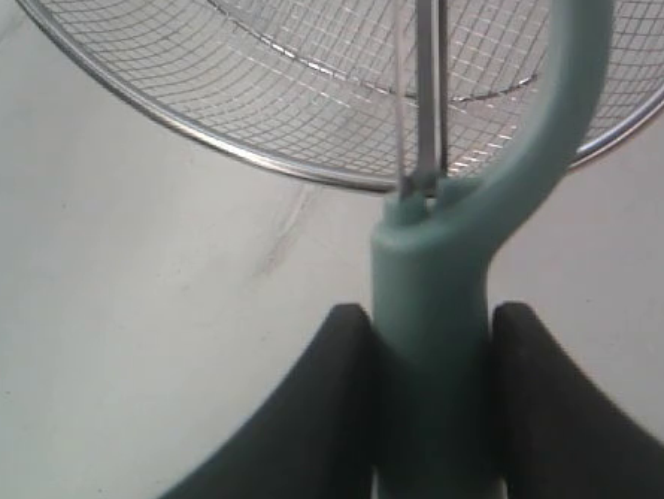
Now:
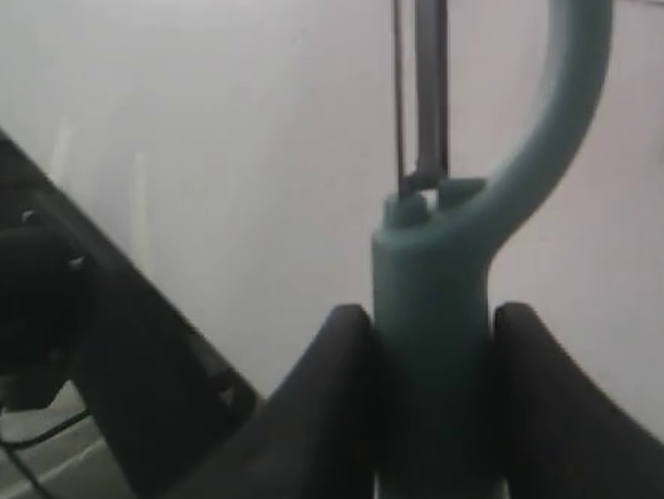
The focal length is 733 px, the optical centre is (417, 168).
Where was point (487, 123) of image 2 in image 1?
[99, 234]
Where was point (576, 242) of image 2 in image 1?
[174, 346]
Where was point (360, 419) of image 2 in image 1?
on the gripper
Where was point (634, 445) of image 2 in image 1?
on the gripper
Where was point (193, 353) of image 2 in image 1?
out of view
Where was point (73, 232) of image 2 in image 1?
out of view
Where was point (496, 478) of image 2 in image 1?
on the gripper
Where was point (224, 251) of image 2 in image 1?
out of view
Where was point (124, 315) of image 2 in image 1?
out of view
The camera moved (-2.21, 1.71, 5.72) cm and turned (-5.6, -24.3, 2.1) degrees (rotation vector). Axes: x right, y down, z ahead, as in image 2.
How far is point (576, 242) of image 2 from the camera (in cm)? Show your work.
Same point in image 1: (174, 346)
Lens distortion: small
Corrected for the turn = (174, 346) rotated by (5.6, 24.3, -2.1) degrees = (500, 267)
Disparity in x = 500 - 576 = -76 px
Pixels from centre = 500 - 417 = 83 px
Depth = (focal length · move right - pixels from centre · move ahead) / disparity = (733 · (-2.21) - 83 · 5.72) / (-76) = (-1619.93 - 474.76) / (-76) = -2094.69 / (-76) = 27.6 cm
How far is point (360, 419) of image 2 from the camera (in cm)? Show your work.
Same point in image 1: it moves with the camera, so can't triangulate
Estimated depth ≈ 9.3 cm
